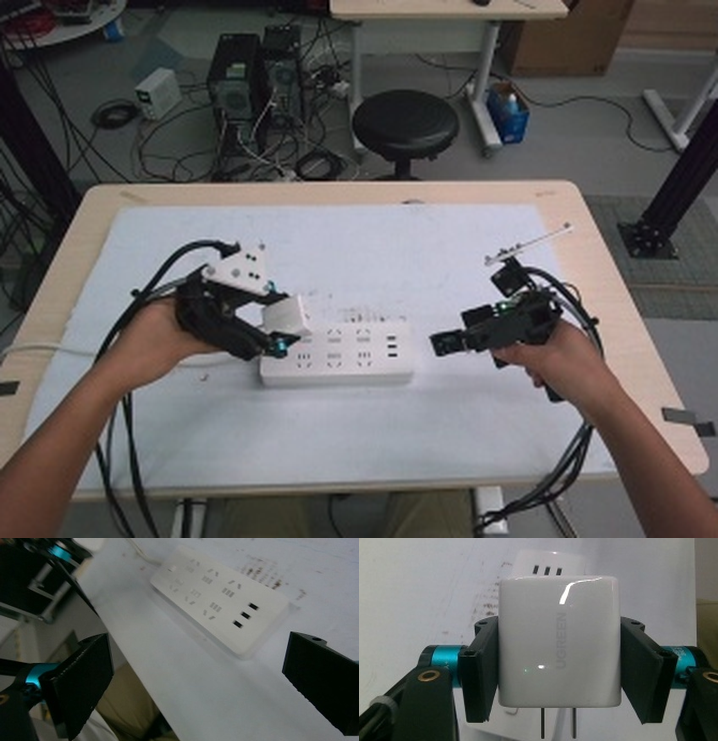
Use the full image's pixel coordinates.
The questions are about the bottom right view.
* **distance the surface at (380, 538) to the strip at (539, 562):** 11 in
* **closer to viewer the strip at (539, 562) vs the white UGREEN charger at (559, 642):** the white UGREEN charger
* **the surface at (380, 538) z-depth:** 14 in
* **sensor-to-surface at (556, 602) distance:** 4 in
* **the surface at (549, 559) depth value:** 11 in
